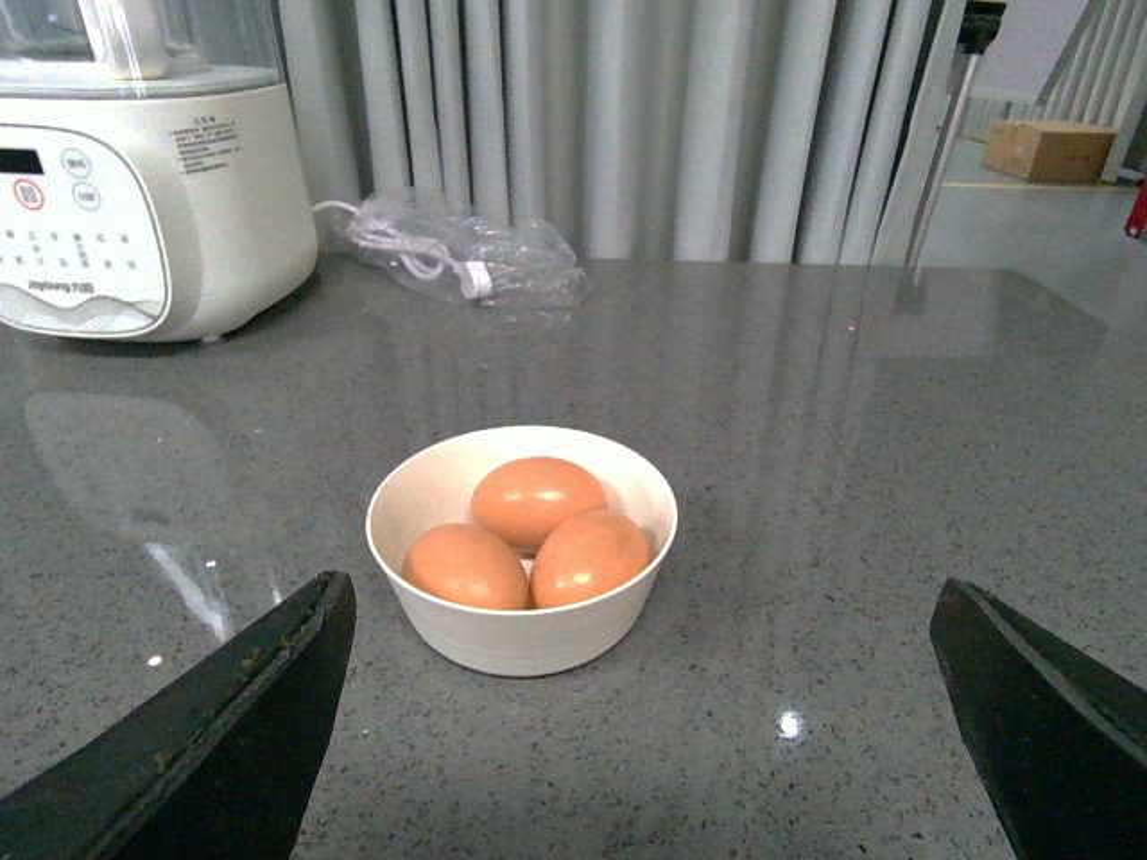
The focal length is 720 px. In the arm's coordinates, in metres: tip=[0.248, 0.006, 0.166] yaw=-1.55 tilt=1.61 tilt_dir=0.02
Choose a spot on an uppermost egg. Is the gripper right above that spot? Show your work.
Uppermost egg: pixel (536, 502)
Spot straight below the gripper: below the image
Gap right in the image ≈ -0.026 m
Gap up in the image ≈ 0.169 m
Image right, in the arm's axes = (cos(yaw), sin(yaw)) = (cos(-1.55), sin(-1.55)) = (0.021, -1.000)
Image up, in the arm's axes = (-sin(yaw), cos(yaw)) = (1.000, 0.021)
Move = gap right * image right + gap up * image up = -0.026 * (0.021, -1.000) + 0.169 * (1.000, 0.021) = (0.168, 0.030) m
Target = tip + move = (0.248, 0.006) + (0.168, 0.030) = (0.416, 0.036) m
Distance to move = sqrt(0.168^2 + 0.030^2) = 0.171 m
Lined up (within 0.02 m)? 0.171 >= 0.02, so no
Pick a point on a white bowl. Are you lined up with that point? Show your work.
White bowl: pixel (522, 617)
Spot straight below the gripper: below the image
Gap right in the image ≈ -0.027 m
Gap up in the image ≈ 0.098 m
Image right, in the arm's axes = (cos(yaw), sin(yaw)) = (cos(-1.55), sin(-1.55)) = (0.021, -1.000)
Image up, in the arm's axes = (-sin(yaw), cos(yaw)) = (1.000, 0.021)
Move = gap right * image right + gap up * image up = -0.027 * (0.021, -1.000) + 0.098 * (1.000, 0.021) = (0.097, 0.029) m
Target = tip + move = (0.248, 0.006) + (0.097, 0.029) = (0.345, 0.035) m
Distance to move = sqrt(0.097^2 + 0.029^2) = 0.101 m
Lined up (within 0.02 m)? 0.101 >= 0.02, so no
